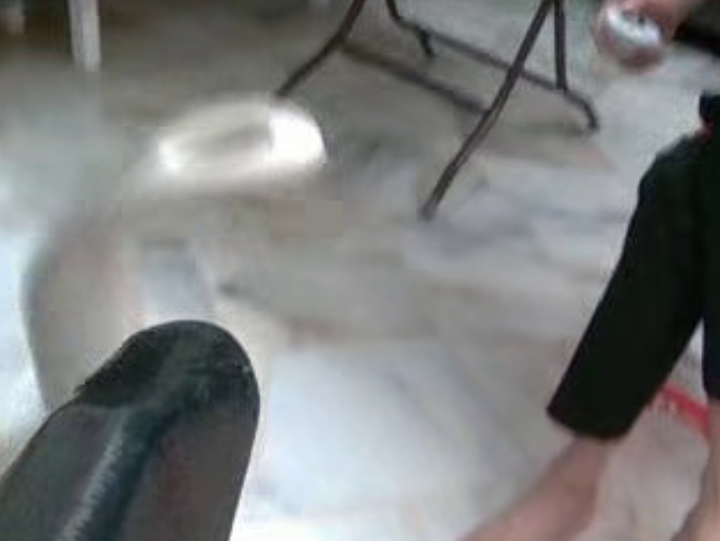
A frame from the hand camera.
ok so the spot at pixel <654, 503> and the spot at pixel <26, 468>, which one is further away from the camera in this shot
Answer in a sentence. Given the spot at pixel <654, 503> and the spot at pixel <26, 468>, the farther one from the lens is the spot at pixel <654, 503>.
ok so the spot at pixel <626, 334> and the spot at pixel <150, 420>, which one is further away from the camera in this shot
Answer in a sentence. Given the spot at pixel <626, 334> and the spot at pixel <150, 420>, the farther one from the lens is the spot at pixel <626, 334>.
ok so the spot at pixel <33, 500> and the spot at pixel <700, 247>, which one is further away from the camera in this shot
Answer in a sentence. Given the spot at pixel <33, 500> and the spot at pixel <700, 247>, the farther one from the lens is the spot at pixel <700, 247>.
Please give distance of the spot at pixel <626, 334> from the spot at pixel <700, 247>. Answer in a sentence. The distance of the spot at pixel <626, 334> from the spot at pixel <700, 247> is about 11.6 centimetres.
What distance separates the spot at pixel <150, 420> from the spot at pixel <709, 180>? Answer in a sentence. The segment joining the spot at pixel <150, 420> and the spot at pixel <709, 180> has a length of 85.0 centimetres.
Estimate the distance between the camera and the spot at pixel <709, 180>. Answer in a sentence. From where the picture was taken, the spot at pixel <709, 180> is about 84.6 centimetres away.
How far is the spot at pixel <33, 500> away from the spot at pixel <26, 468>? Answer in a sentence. The real-world distance between the spot at pixel <33, 500> and the spot at pixel <26, 468> is approximately 0.5 centimetres.
